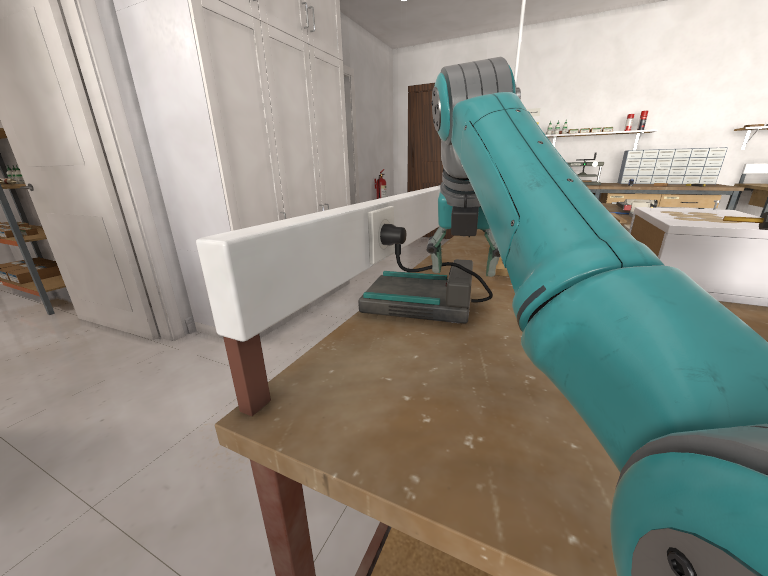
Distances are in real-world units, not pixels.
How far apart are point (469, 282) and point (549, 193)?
0.342m

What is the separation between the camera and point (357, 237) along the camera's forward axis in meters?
0.481

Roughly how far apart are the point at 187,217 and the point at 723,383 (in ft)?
7.748

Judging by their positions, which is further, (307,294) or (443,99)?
(307,294)

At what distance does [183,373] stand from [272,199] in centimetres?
118.9

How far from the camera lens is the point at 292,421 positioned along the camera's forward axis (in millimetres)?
352

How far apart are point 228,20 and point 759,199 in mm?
4811

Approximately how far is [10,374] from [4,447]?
2.547ft

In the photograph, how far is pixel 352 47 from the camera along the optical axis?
3677 millimetres

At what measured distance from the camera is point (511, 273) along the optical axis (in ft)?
0.735

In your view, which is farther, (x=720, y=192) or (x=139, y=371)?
(x=720, y=192)

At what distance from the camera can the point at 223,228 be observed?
1897mm

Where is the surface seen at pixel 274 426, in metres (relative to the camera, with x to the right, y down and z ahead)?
(-0.117, 0.148, 0.346)

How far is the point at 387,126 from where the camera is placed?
15.466 ft

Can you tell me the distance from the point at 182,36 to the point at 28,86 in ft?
3.611

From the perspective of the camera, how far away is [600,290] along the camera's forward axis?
14.8 centimetres

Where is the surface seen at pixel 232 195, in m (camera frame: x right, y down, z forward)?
(-0.858, -0.524, 1.833)

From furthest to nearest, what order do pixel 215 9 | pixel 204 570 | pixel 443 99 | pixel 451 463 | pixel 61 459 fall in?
pixel 215 9
pixel 61 459
pixel 204 570
pixel 443 99
pixel 451 463

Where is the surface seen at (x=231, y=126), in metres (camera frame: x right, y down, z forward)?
(-0.838, -0.887, 1.776)

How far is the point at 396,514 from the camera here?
10.48 inches

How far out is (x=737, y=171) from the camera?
3.477 meters

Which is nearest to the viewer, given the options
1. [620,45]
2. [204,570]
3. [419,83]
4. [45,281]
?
[204,570]
